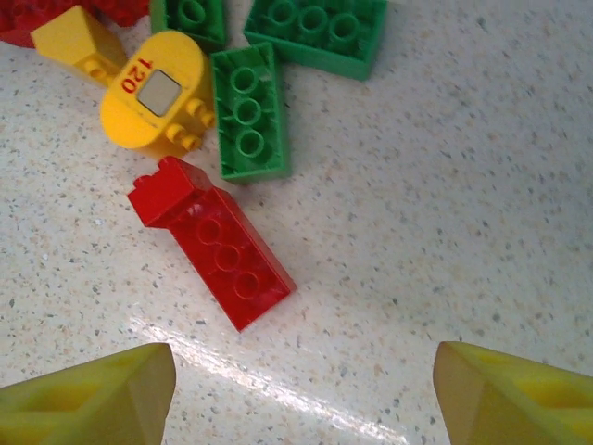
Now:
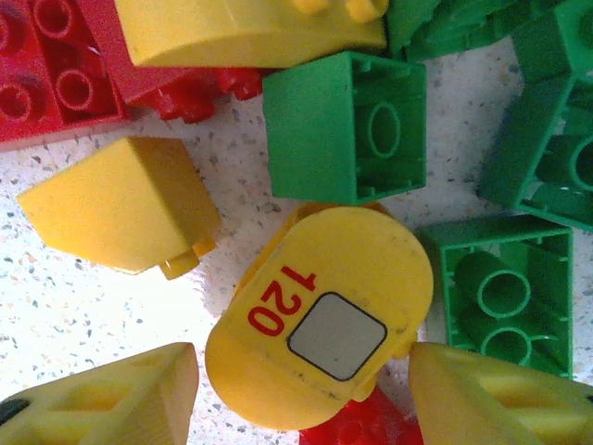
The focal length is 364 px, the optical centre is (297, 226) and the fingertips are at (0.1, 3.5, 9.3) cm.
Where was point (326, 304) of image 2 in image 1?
[156, 76]
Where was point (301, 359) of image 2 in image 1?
[142, 105]
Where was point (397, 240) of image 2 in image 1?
[186, 42]
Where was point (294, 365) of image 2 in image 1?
[138, 109]
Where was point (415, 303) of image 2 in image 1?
[193, 73]
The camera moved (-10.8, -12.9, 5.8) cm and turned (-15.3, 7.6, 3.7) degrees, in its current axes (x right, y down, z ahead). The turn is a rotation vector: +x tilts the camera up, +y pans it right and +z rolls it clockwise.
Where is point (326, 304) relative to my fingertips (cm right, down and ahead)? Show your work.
Same point in image 1: (156, 76)
Lens distortion: small
With the camera's turn undone = (156, 76) rotated by (15.3, -7.6, -3.7) degrees = (50, -58)
Parallax in y = -58 - 304 = -362 px
Pixels from centre = -58 - 226 = -284 px
Depth = (focal length * move down - pixels from centre * move ahead) / parallax = (364 * (-12.9) - (-284) * 5.8) / (-362) = (-4695.6 - (-1647.2)) / (-362) = -3048.4 / (-362) = 8.4 cm
Right of the camera = (x - centre x) * depth / focal length = (326 - 297) * 8.4 / 364 = 0.7 cm
Down from the camera = (y - centre y) * depth / focal length = (304 - 226) * 8.4 / 364 = 1.8 cm
Offset = (right, down, depth) - fingertips = (0.7, 1.8, 8.4) - (0.1, 3.5, 9.3) = (0.6, -1.7, -0.9) cm
Between the fingers? no
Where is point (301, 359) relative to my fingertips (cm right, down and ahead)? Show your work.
Same point in image 1: (142, 105)
Lens distortion: small
With the camera's turn undone = (142, 105) rotated by (15.3, -7.6, -3.7) degrees = (40, -17)
Parallax in y = -17 - 359 = -376 px
Pixels from centre = -17 - 226 = -243 px
Depth = (focal length * move down - pixels from centre * move ahead) / parallax = (364 * (-12.9) - (-243) * 5.8) / (-376) = (-4695.6 - (-1409.4)) / (-376) = -3286.2 / (-376) = 8.7 cm
Right of the camera = (x - centre x) * depth / focal length = (301 - 297) * 8.7 / 364 = 0.1 cm
Down from the camera = (y - centre y) * depth / focal length = (359 - 226) * 8.7 / 364 = 3.2 cm
Offset = (right, down, depth) - fingertips = (0.1, 3.2, 8.7) - (0.1, 3.5, 9.3) = (0.0, -0.3, -0.6) cm
Between the fingers? yes
